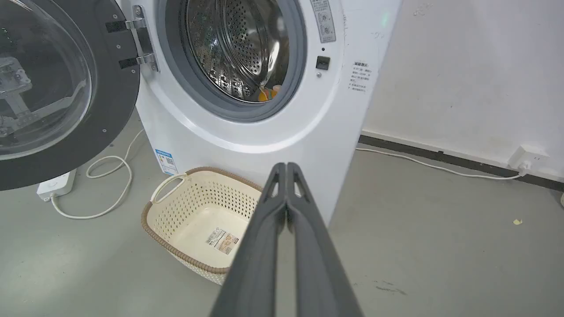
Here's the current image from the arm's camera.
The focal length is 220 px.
So how far away from us is the spot at pixel (264, 80) in this picture? Tell me briefly.
Its depth is about 33.8 inches.
which is deeper the spot at pixel (515, 229) or the spot at pixel (193, 122)
Tell me briefly.
The farther one is the spot at pixel (515, 229).
is the spot at pixel (47, 32) nearer to camera compared to the spot at pixel (135, 71)
Reply YES or NO.
YES
For the log: distance between the spot at pixel (193, 122) and the spot at pixel (47, 32)? Tell me briefly.
Somewhere around 12.5 inches.
Tell me how far into the scene the spot at pixel (297, 114) sits, measured from the camera. Tell me briefly.
The spot at pixel (297, 114) sits about 18.1 inches away.
